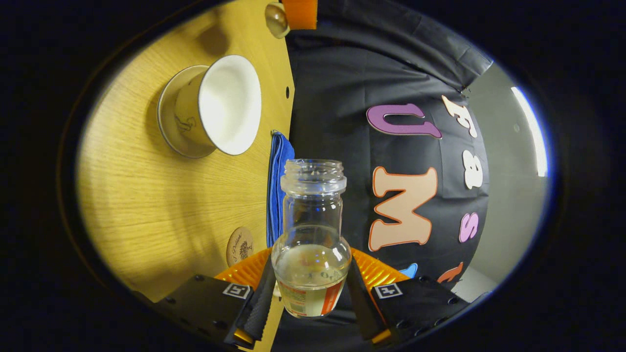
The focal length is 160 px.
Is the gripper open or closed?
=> The gripper is closed around a clear glass container.
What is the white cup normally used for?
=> It is normally used for drinking hot drinks such as tea or coffee.
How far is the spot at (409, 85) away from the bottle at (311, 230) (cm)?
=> 95.9
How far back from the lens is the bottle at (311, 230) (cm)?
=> 9.4
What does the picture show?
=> A gripper holds a clear container of pale liquid near a wooden table with a white cup and saucer, with colourful letters on a black cloth behind.
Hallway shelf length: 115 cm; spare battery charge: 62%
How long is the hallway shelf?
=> 115 cm
